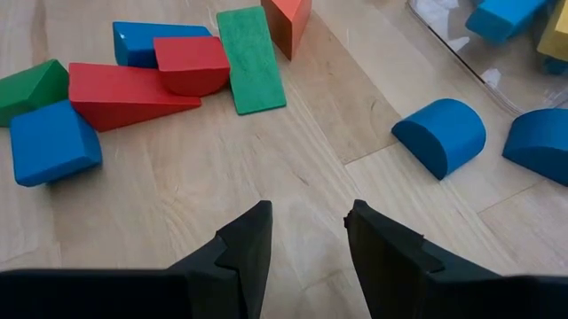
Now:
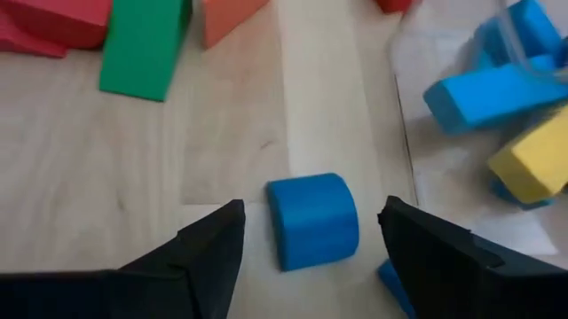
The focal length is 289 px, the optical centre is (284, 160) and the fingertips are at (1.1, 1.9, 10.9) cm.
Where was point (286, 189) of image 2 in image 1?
[420, 118]
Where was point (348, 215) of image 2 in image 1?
[473, 121]
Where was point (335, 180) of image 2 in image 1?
[445, 101]
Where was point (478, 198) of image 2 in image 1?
[540, 81]
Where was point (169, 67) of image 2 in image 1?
[280, 79]
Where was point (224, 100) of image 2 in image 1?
[325, 89]
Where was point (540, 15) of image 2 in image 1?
out of view
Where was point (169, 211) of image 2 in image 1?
[339, 172]
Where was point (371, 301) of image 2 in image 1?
[513, 175]
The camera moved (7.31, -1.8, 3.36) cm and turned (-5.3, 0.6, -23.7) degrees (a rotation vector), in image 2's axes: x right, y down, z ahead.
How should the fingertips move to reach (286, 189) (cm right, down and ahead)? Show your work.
Same point in image 1: (420, 118)
Lens distortion: small
With the camera's turn undone = (420, 118) rotated by (5.3, -0.6, 23.7) degrees = (428, 150)
Parallax in x = 428 - 286 = 142 px
Pixels from centre = 428 - 284 = 144 px
Depth = (focal length · move right - pixels from centre · move ahead) / parallax = (289 · 7.31 - 144 · 3.36) / 142 = (2112.59 - 483.84) / 142 = 1628.75 / 142 = 11.5 cm
Right of the camera = (x - centre x) · depth / focal length = (286 - 284) · 11.5 / 289 = 0.1 cm
Down from the camera = (y - centre y) · depth / focal length = (189 - 160) · 11.5 / 289 = 1.2 cm
Offset = (right, down, depth) - fingertips = (0.1, 1.2, 11.5) - (1.1, 1.9, 10.9) = (-1.0, -0.7, 0.6) cm
If I closed now, would that point be between the fingertips? maybe
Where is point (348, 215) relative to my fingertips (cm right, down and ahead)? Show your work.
Same point in image 1: (473, 121)
Lens distortion: small
With the camera's turn undone = (473, 121) rotated by (5.3, -0.6, 23.7) degrees = (475, 174)
Parallax in x = 475 - 348 = 127 px
Pixels from centre = 475 - 284 = 191 px
Depth = (focal length · move right - pixels from centre · move ahead) / parallax = (289 · 7.31 - 191 · 3.36) / 127 = (2112.59 - 641.76) / 127 = 1470.83 / 127 = 11.6 cm
Right of the camera = (x - centre x) · depth / focal length = (348 - 284) · 11.6 / 289 = 2.6 cm
Down from the camera = (y - centre y) · depth / focal length = (215 - 160) · 11.6 / 289 = 2.2 cm
Offset = (right, down, depth) - fingertips = (2.6, 2.2, 11.6) - (1.1, 1.9, 10.9) = (1.5, 0.3, 0.7) cm
If I closed now, would that point be between the fingertips? maybe
